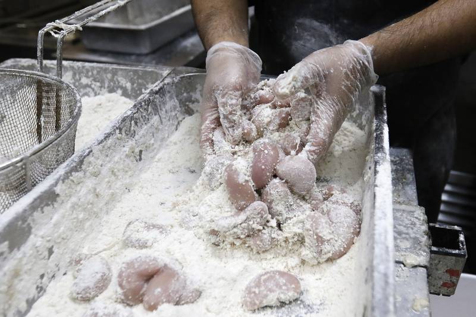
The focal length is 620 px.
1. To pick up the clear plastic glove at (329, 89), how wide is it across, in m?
0.101
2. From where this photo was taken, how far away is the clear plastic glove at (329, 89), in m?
0.823
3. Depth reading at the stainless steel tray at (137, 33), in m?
1.283
